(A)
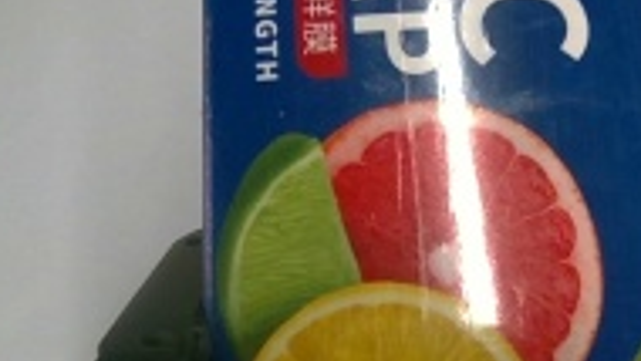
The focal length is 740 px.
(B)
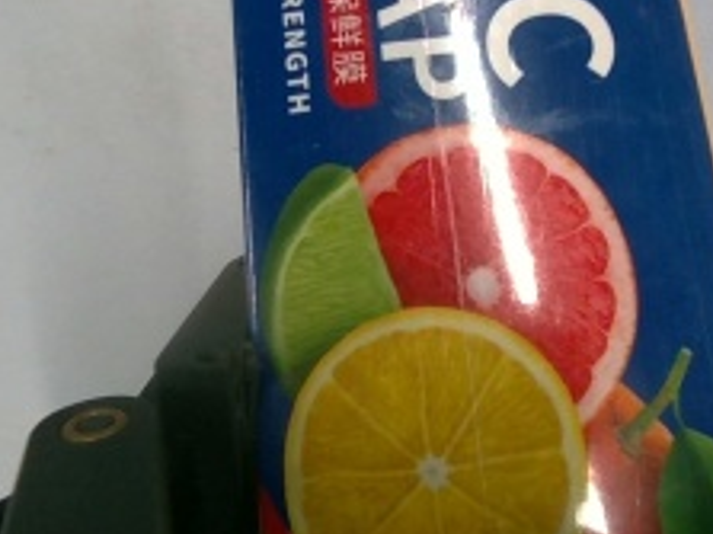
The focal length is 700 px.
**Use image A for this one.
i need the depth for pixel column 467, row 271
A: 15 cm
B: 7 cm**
B

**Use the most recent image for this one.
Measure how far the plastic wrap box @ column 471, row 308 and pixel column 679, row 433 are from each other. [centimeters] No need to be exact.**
2 cm.

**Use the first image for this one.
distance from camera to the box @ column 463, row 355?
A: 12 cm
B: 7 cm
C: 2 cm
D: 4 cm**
B

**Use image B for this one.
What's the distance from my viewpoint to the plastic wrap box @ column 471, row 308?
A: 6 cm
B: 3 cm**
A

